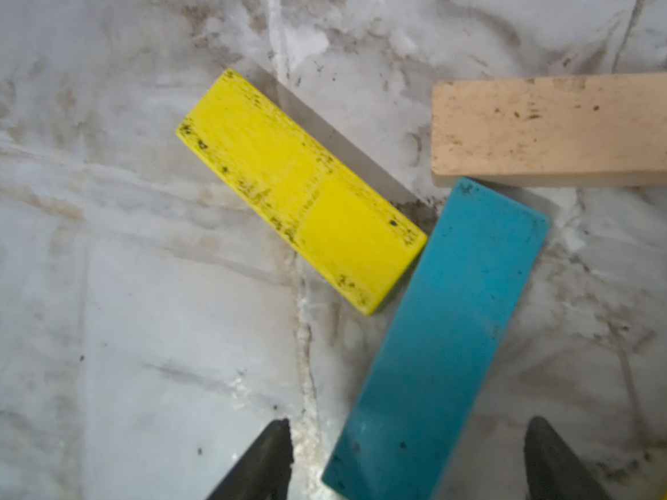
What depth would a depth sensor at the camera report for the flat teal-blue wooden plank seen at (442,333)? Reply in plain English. The flat teal-blue wooden plank seen at (442,333) lies at roughly 10.7 centimeters from the camera.
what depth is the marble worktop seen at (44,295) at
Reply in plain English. The marble worktop seen at (44,295) appears at a camera distance of 16.7 centimeters.
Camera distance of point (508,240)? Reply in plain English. The range from the camera to point (508,240) is 10.4 centimeters.
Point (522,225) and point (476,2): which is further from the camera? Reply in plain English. Looking at point (522,225) and point (476,2), the one further back is point (476,2).
